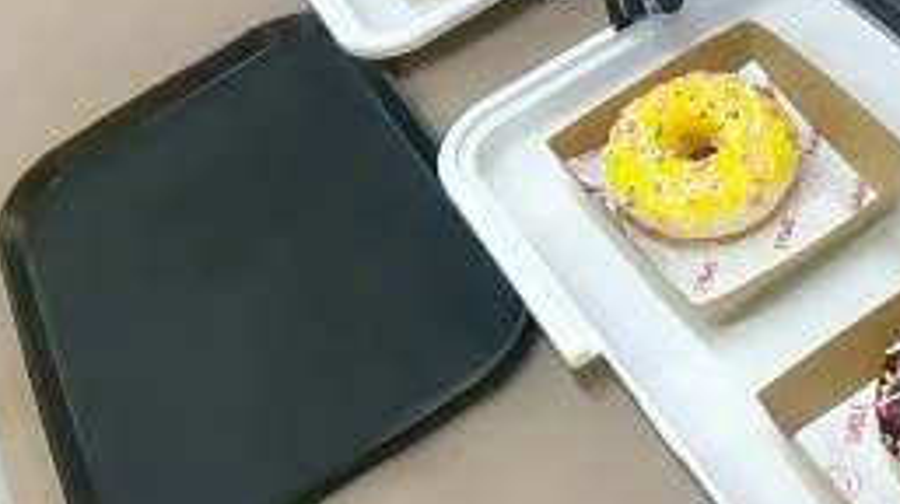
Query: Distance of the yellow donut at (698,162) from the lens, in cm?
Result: roughly 61.5 centimetres
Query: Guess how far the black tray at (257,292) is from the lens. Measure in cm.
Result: roughly 66.2 centimetres
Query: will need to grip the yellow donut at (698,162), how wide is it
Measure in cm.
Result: roughly 9.2 centimetres
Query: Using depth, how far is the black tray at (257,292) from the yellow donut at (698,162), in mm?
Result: roughly 251 millimetres
